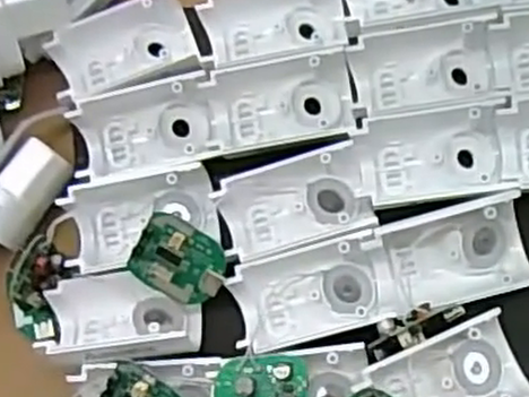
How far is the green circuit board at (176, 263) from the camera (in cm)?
30.4
